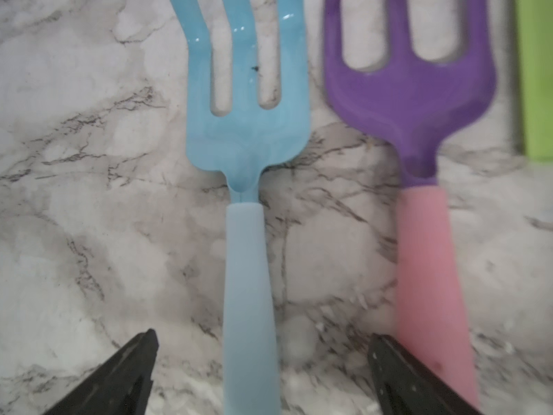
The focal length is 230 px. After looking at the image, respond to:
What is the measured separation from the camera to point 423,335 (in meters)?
0.09

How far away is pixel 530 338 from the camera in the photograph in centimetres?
10.0

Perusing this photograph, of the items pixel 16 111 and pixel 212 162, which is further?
pixel 16 111

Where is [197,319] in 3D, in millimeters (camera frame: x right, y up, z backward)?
(-41, -55, -117)

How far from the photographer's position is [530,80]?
10.8 cm

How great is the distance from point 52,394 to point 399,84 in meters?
0.24

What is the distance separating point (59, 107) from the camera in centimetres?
14.3

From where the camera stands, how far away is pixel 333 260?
11.2 centimetres

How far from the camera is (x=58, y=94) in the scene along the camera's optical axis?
0.14 metres

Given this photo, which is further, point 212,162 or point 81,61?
point 81,61

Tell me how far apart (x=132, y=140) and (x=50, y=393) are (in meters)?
0.15

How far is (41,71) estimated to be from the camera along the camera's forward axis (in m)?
0.15

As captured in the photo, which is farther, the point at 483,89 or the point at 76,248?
the point at 76,248

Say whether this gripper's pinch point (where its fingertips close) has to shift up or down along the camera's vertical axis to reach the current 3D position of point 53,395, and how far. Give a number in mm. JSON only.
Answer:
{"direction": "down", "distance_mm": 50}

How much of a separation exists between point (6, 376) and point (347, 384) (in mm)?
200

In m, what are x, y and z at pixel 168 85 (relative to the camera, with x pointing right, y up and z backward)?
(-0.064, 0.067, -0.134)

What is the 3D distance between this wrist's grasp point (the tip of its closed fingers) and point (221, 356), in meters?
0.03

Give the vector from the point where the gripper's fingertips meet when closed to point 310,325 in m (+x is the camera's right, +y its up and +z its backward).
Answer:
(0.022, 0.000, -0.016)

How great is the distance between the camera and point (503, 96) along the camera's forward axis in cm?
11.1

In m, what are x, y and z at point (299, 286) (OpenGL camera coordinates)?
(0.011, -0.036, -0.113)

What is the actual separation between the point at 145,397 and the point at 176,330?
36 millimetres

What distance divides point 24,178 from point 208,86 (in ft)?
0.45

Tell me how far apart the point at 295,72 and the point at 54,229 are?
0.17 metres

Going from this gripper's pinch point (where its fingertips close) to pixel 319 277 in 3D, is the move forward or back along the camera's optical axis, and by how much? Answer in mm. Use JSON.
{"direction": "forward", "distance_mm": 18}

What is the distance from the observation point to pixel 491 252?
0.345 ft
